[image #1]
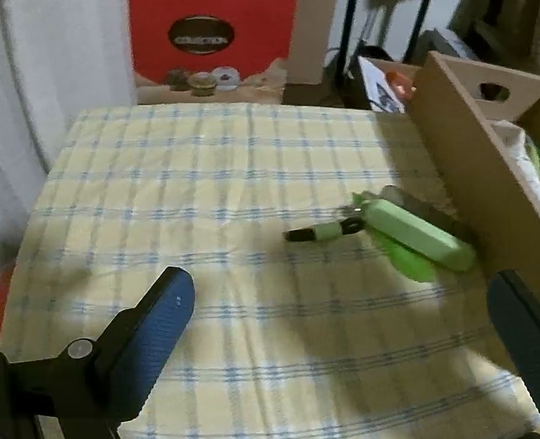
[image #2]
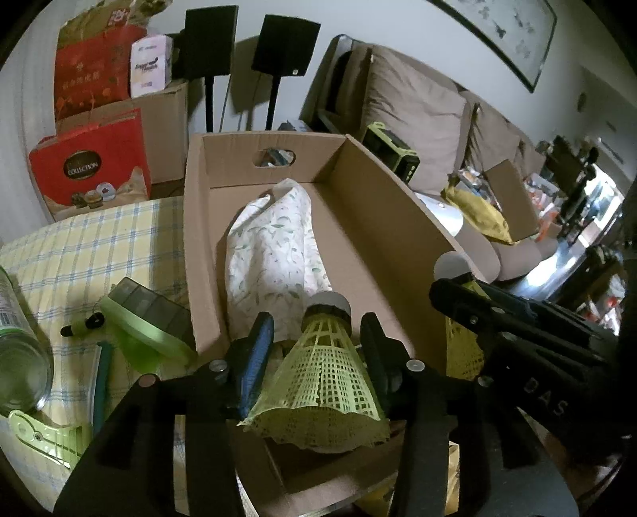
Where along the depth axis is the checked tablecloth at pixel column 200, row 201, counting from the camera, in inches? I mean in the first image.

That's 12.9 inches.

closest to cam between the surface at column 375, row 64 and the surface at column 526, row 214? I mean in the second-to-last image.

The surface at column 526, row 214 is nearer.

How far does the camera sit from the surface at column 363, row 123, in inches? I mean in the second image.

Looks like 29.0 inches.

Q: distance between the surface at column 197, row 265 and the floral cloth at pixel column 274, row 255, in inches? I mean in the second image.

~2.9 inches

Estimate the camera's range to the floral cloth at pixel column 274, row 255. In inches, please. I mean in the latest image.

The floral cloth at pixel column 274, row 255 sits about 7.8 inches away.

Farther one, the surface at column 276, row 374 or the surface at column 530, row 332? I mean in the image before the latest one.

That's the surface at column 276, row 374.

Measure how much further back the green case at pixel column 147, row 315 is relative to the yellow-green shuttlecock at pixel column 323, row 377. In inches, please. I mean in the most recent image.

Roughly 3.5 inches.

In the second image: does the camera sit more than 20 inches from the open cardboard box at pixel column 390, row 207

no

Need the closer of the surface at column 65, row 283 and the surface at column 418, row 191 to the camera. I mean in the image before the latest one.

the surface at column 65, row 283

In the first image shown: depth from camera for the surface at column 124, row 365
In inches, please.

About 3.0 inches from the camera.

